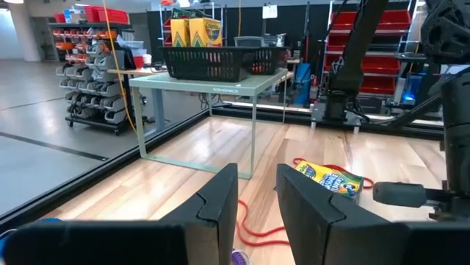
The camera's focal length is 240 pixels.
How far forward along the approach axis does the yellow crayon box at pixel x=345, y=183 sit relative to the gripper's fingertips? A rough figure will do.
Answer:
20 centimeters
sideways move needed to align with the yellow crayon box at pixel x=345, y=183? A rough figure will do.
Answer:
right: 15 centimeters
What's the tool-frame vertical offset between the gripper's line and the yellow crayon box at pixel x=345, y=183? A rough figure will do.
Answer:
down: 13 centimeters
